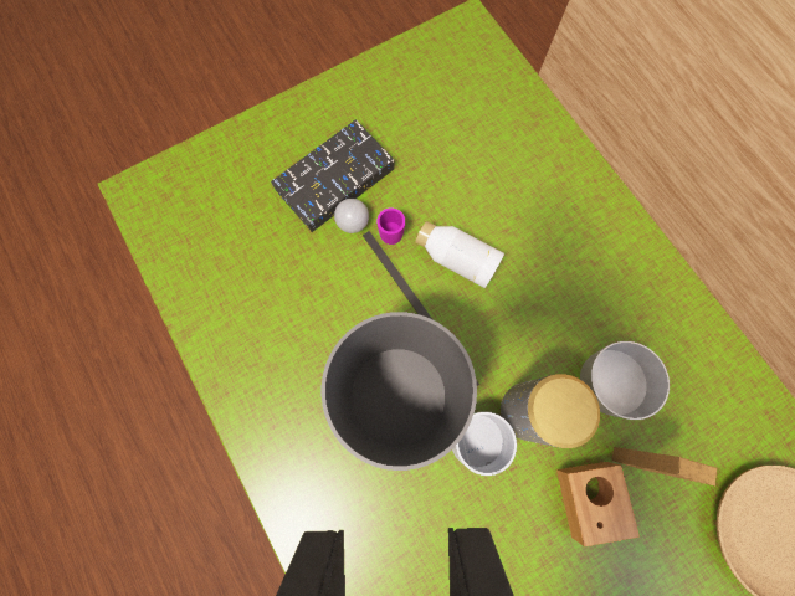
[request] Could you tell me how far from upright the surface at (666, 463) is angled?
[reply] approximately 0°
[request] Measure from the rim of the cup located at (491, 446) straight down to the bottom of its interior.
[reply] approximately 52mm
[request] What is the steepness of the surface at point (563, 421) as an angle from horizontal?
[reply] approximately 0°
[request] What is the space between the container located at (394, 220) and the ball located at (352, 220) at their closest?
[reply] approximately 14mm
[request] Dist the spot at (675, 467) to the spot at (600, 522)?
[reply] approximately 115mm
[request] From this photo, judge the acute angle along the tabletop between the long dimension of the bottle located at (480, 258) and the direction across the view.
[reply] approximately 30°
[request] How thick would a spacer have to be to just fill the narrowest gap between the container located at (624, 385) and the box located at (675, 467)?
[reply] approximately 31mm
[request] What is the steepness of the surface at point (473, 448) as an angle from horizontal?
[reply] approximately 0°
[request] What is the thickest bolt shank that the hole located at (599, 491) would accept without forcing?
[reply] approximately 29mm
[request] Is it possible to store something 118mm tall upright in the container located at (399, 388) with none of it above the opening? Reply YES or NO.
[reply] YES
